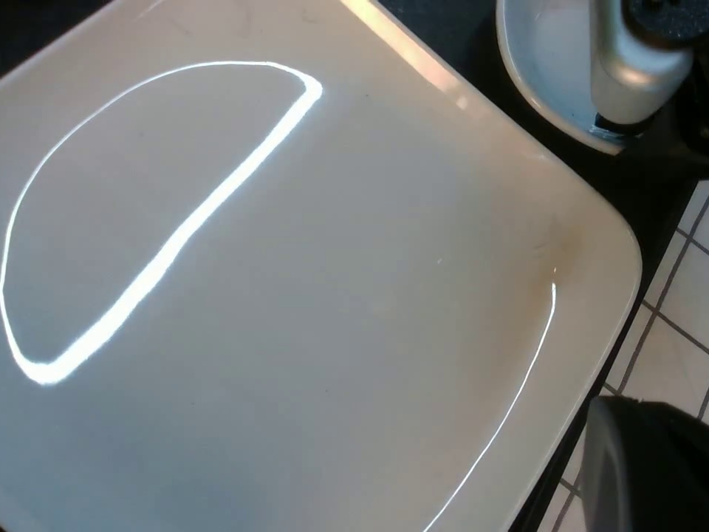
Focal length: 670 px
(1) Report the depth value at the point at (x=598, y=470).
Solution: About 88 mm.
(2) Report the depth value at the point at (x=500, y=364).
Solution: About 268 mm.
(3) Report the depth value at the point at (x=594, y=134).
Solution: About 294 mm.
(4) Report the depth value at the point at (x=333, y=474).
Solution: About 241 mm.
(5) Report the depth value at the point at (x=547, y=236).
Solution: About 288 mm.
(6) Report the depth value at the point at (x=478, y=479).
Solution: About 250 mm.
